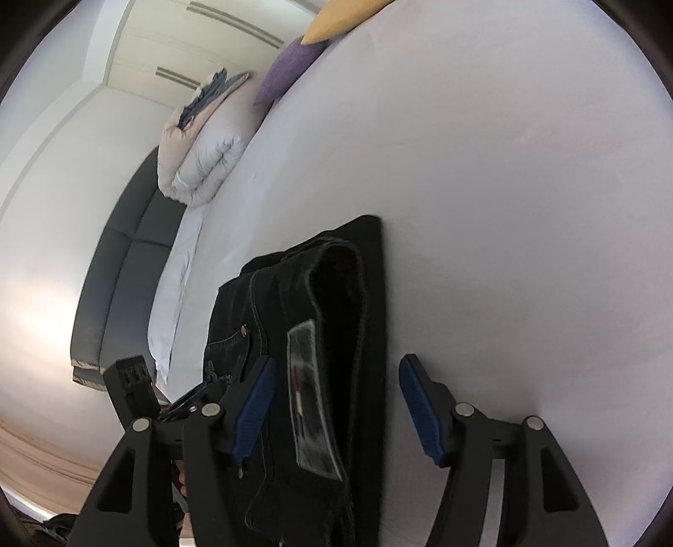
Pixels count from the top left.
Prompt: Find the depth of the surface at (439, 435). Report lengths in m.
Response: 0.069

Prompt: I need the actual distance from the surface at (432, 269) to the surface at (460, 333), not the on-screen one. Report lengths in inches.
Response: 1.7

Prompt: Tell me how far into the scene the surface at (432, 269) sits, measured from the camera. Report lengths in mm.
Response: 145

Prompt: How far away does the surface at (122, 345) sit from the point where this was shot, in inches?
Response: 41.9

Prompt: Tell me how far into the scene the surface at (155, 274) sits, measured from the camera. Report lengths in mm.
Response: 1293

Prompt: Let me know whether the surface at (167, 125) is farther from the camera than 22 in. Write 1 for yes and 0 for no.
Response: 1

